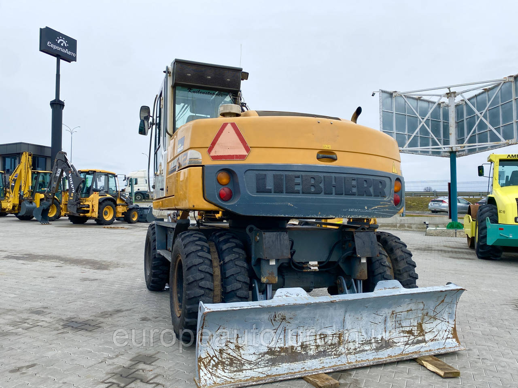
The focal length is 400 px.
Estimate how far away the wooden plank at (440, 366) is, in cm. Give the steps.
Endpoints: (420, 357), (456, 377)
Physical span ≈ 31.8 cm
Span in pixels = √((456 - 420)² + (377 - 357)²) = 41 px
Depth = focal length × physical span / span in pixels = 400 × 31.8 / 41 = 310.2 cm
